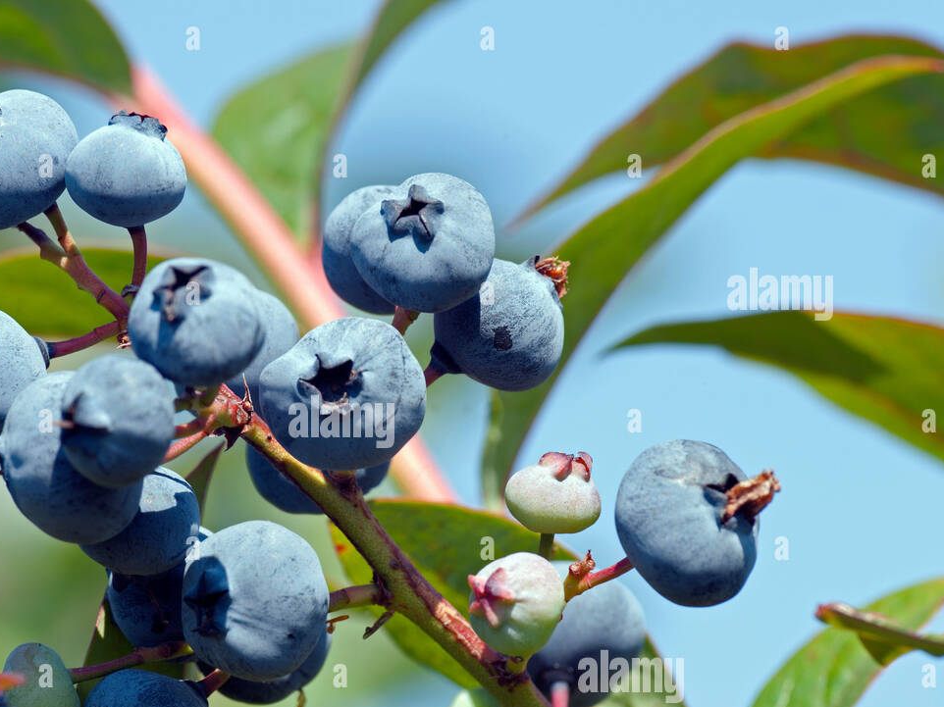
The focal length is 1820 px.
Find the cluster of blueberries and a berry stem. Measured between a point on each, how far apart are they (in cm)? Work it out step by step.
Cluster of blueberries: pixel (314, 416), depth ≈ 14.6 cm
Berry stem: pixel (130, 660), depth ≈ 16.2 cm
Offset across the image ≈ 2.7 cm
Depth offset = 16.2 − 14.6 = 1.6 cm
Straight-line distance = √(offset across the image² + depth offset²) = √(2.7² + 1.6²) = 3.1 cm
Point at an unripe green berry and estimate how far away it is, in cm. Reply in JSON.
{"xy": [516, 603], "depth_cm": 14.6}
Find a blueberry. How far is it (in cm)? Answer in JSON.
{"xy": [55, 472], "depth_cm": 14.4}
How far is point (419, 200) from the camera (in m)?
0.156
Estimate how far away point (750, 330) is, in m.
0.218
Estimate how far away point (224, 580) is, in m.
0.153
